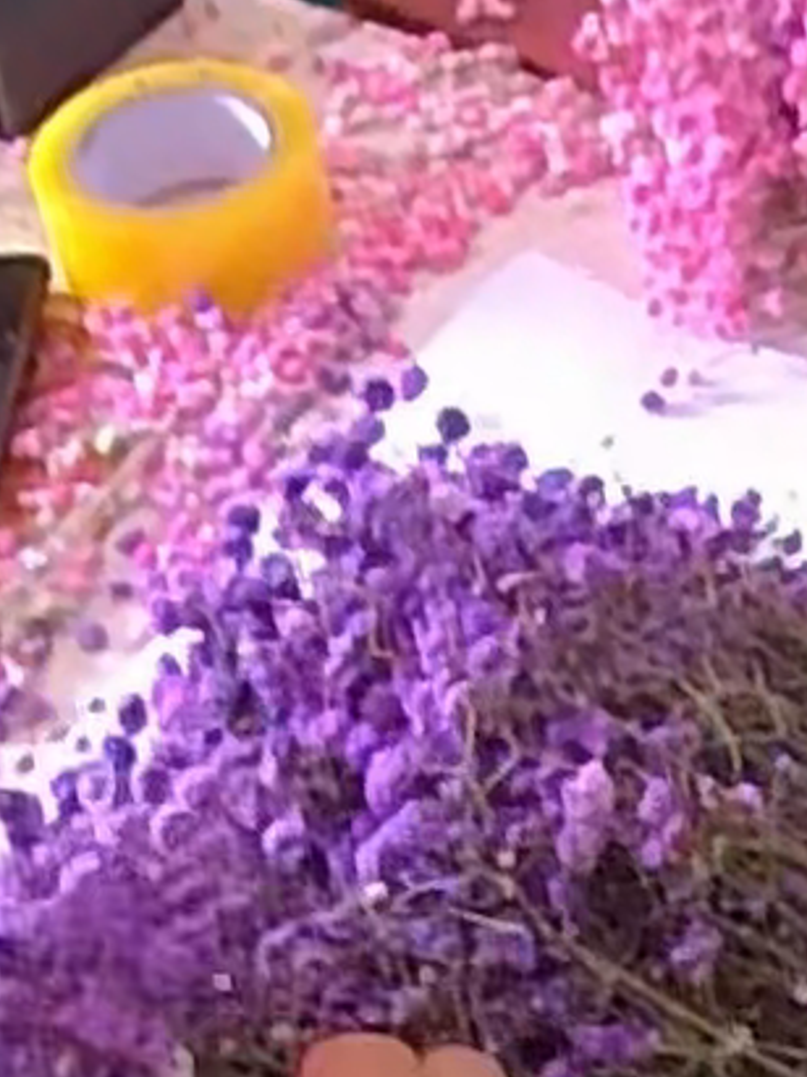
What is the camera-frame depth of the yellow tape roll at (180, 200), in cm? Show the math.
Edge pixels: (27, 185), (329, 185)
Actual size across the line of sight ≈ 12.3 cm
Size in the image = 329 - 27 = 302 px
Focal length ≈ 2010 px
Distance = focal length * actual size / size in the image = 2010 * 12.3 / 302 = 81.9 cm
